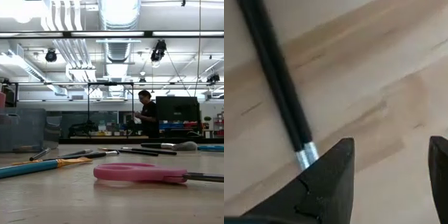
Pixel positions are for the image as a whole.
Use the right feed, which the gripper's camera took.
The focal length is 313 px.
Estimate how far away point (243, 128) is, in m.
0.171
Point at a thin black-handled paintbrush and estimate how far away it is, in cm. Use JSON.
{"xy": [267, 55], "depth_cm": 15.8}
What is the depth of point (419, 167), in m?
0.203
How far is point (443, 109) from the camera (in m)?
0.192
